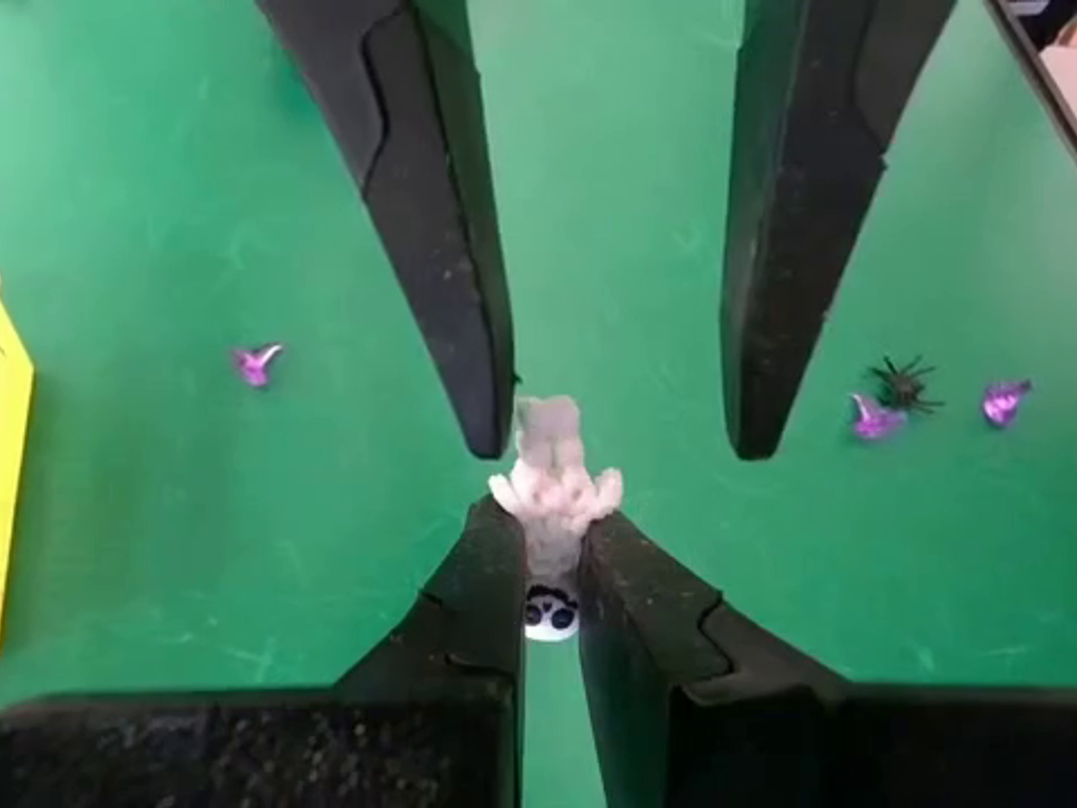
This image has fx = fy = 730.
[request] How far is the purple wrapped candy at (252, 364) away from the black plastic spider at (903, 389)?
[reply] about 11.6 inches
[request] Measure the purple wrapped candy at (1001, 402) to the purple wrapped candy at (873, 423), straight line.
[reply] about 2.5 inches
